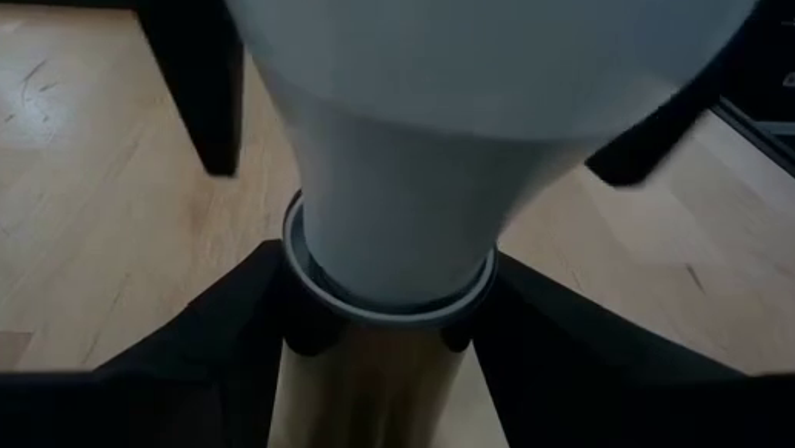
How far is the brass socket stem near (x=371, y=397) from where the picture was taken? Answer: Around 4 in
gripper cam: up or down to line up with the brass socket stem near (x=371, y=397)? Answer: Down
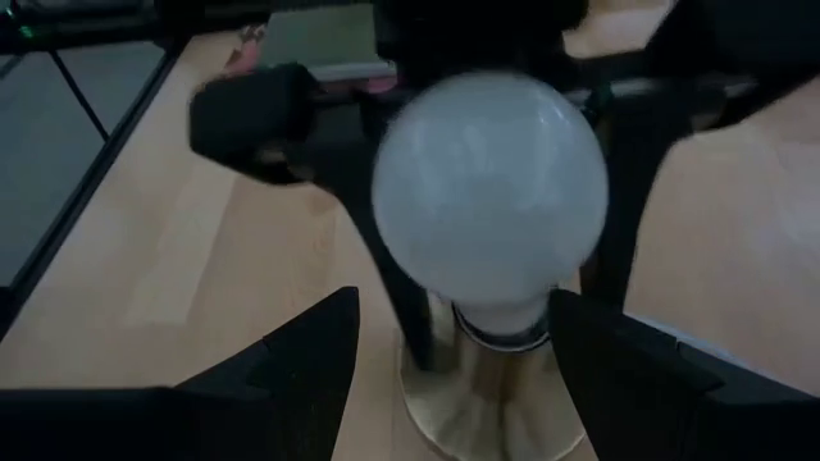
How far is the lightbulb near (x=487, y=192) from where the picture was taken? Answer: Around 4 in
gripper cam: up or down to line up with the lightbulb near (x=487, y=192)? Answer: Up
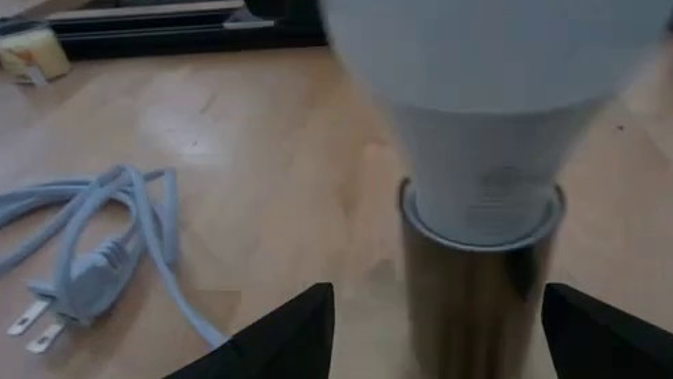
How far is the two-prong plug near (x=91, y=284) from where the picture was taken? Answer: Around 7 in
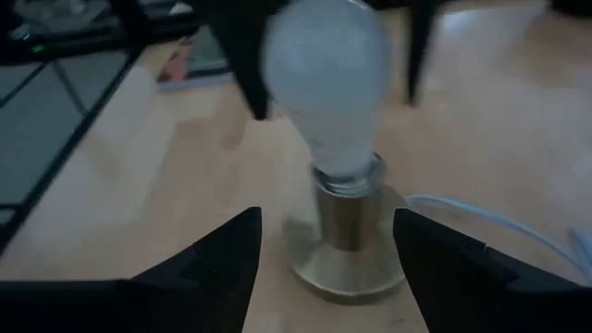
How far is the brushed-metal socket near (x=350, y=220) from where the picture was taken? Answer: Around 7 in
